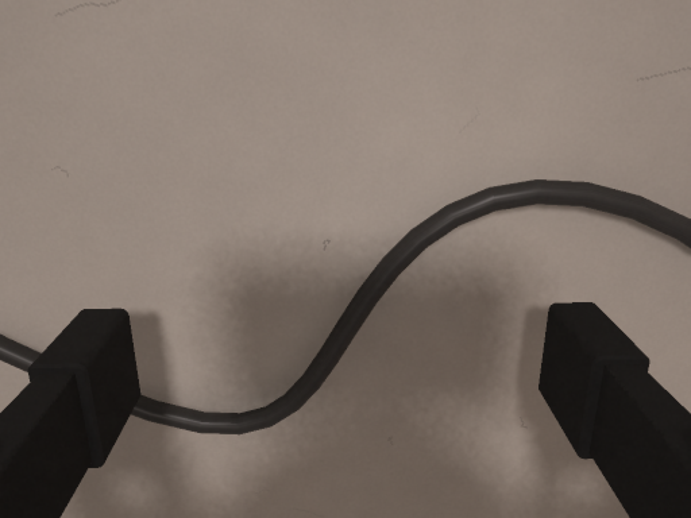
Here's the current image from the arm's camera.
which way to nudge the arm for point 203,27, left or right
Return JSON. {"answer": "left"}
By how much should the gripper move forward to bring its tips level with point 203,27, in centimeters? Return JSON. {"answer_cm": 1.5}
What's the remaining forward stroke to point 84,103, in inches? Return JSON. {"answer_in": 0.6}
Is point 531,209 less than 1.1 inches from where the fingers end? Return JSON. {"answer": false}
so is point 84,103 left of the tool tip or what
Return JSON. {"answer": true}
